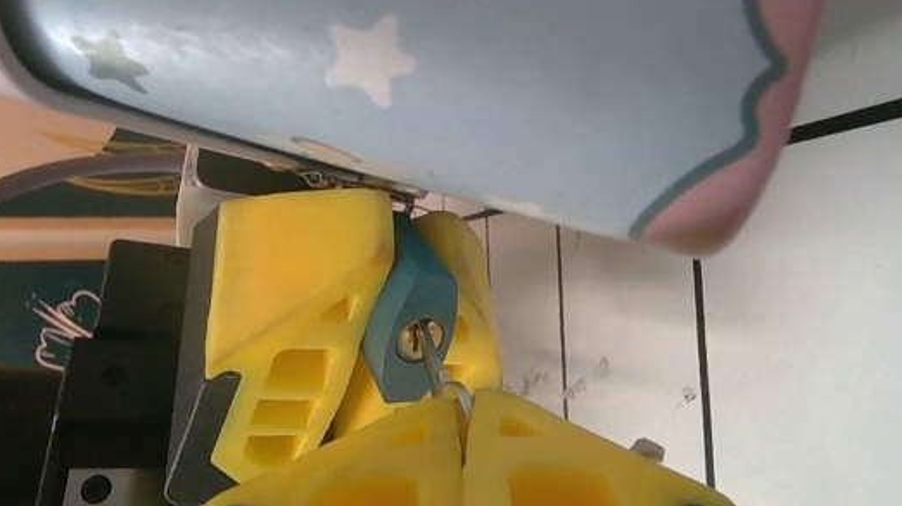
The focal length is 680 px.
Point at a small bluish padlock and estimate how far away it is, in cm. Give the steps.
Location: (419, 316)
Endpoints: (375, 303), (454, 322)
Size in the image = sqrt((454 - 375)^2 + (322 - 303)^2) = 81 px
Real size ≈ 1.4 cm
Depth = focal length * real size / size in the image = 680 * 1.4 / 81 = 11.8 cm
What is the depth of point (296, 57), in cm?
7.0
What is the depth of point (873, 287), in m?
0.143
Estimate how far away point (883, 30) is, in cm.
14.0
